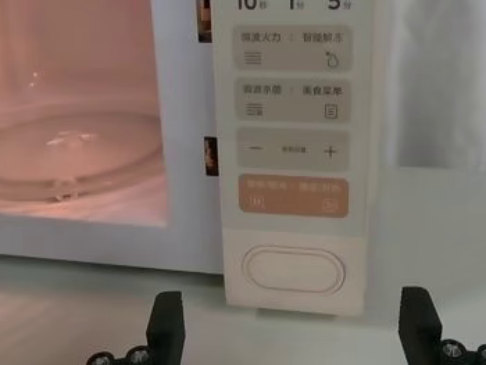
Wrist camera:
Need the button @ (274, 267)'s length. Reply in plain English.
About 5.7 centimetres, I think.
